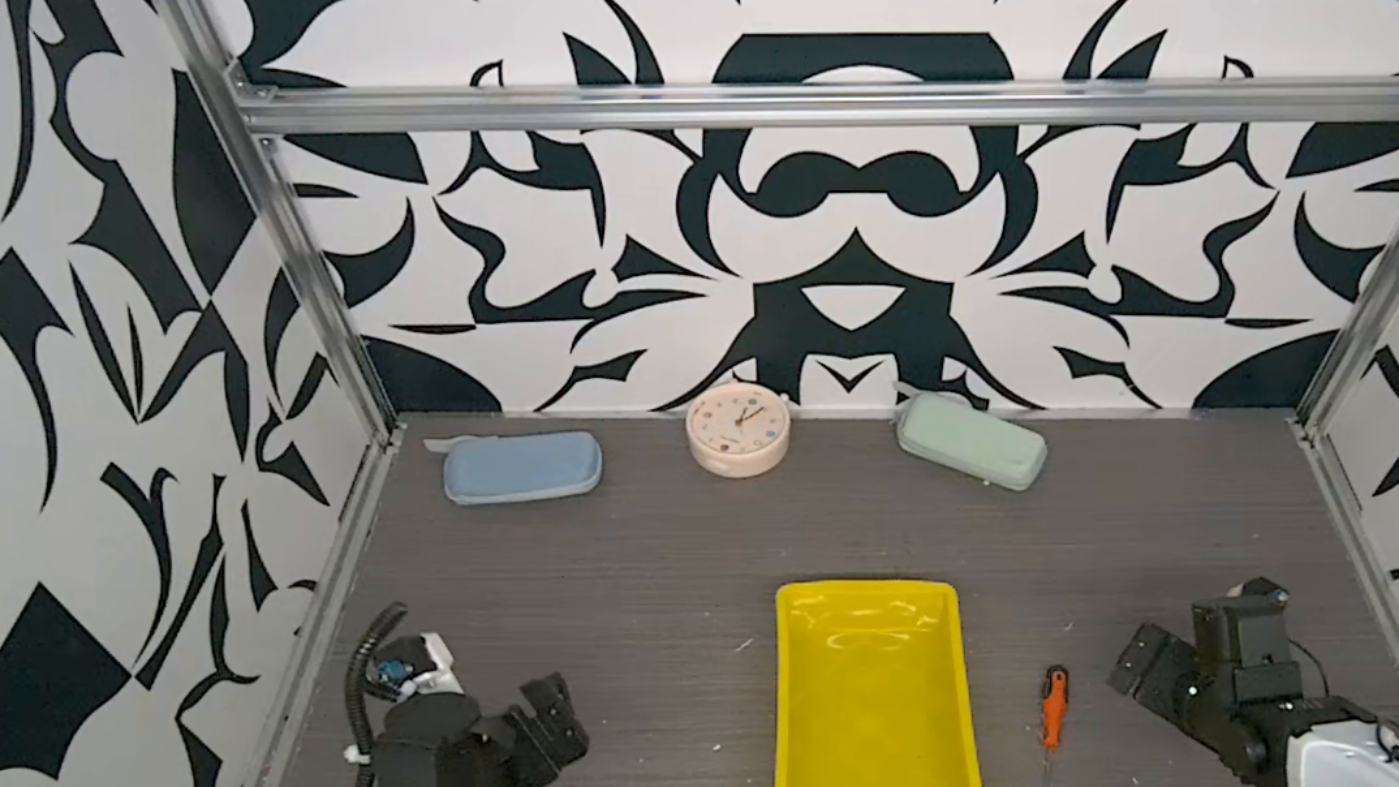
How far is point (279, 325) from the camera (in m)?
1.076
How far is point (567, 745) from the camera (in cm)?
74.0
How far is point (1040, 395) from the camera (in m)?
1.270
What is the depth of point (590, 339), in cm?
119.6
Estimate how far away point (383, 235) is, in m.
1.097
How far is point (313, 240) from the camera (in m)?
1.080
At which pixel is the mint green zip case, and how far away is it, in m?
(986, 444), 1.183 m
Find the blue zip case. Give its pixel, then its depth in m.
(521, 464), 1.151 m
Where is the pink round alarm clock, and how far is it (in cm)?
(736, 430), 118.9 cm
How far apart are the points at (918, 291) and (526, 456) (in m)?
0.496
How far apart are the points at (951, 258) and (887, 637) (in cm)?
43.3
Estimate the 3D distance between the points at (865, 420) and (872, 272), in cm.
19.4
